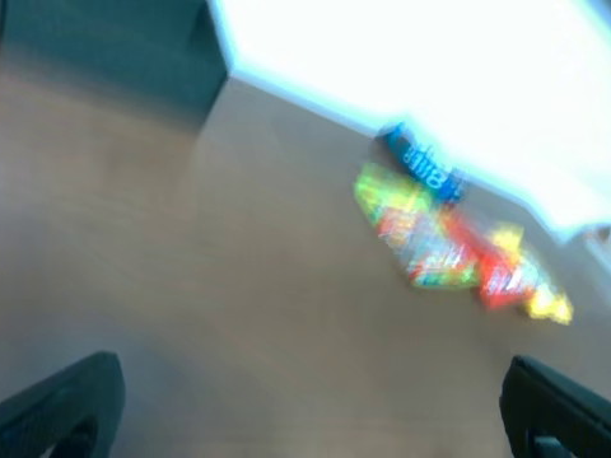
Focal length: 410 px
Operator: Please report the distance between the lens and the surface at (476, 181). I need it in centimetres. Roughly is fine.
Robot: The surface at (476, 181) sits about 91 cm away.
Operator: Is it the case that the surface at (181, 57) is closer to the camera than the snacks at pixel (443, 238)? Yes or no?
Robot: yes
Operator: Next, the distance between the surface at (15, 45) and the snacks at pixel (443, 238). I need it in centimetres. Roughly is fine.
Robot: approx 50 cm
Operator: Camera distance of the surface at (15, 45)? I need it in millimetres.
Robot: The surface at (15, 45) sits about 345 mm away.
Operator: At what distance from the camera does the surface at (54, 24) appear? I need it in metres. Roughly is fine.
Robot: 0.34 m.
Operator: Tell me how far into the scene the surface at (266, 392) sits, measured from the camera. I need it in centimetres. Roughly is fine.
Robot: The camera is 27 cm from the surface at (266, 392).
